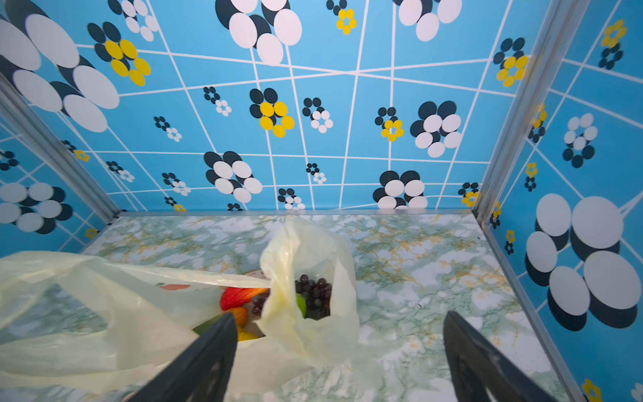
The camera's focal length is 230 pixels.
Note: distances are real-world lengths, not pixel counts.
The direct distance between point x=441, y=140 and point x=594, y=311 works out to 39.2 centimeters.
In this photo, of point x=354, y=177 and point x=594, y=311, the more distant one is point x=354, y=177.
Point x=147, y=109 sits 55.7 centimeters from the camera.
